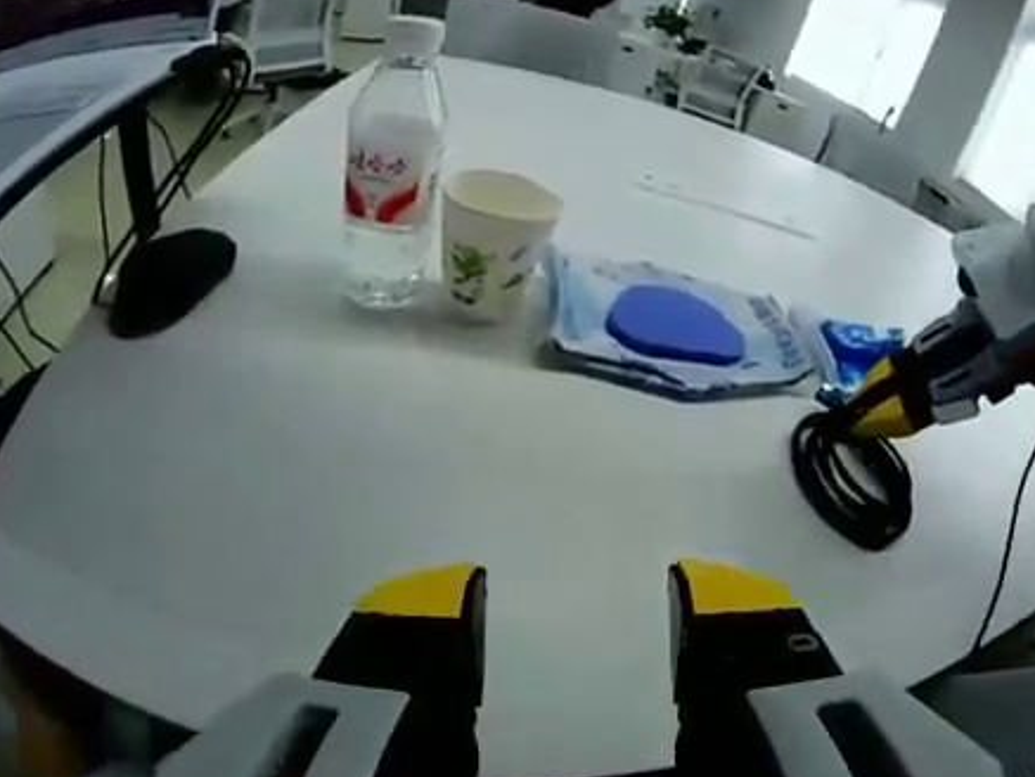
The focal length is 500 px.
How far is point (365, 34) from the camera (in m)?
3.859
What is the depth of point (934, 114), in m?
2.402
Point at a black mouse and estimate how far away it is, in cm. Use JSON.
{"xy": [171, 271], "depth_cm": 23.6}
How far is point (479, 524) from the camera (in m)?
0.215
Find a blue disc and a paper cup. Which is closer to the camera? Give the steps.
Blue disc: at (666, 323), depth ~ 35.5 cm
Paper cup: at (498, 252), depth ~ 27.8 cm
Compare the depths: 27.8 < 35.5
Answer: paper cup
